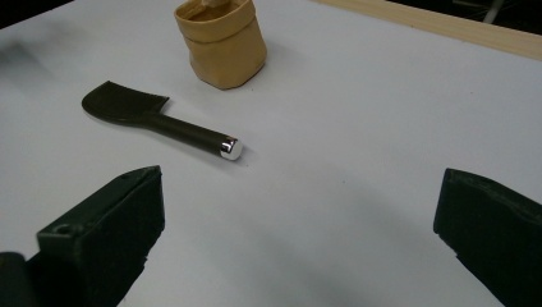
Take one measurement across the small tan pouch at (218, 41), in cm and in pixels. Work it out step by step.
Physical size ≈ 7.5 cm
Endpoints: (189, 49), (260, 30)
Size in pixels = √((260 - 189)² + (49 - 30)²) = 73 px
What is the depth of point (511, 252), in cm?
6.6
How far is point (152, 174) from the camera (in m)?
0.083
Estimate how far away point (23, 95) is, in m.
0.345
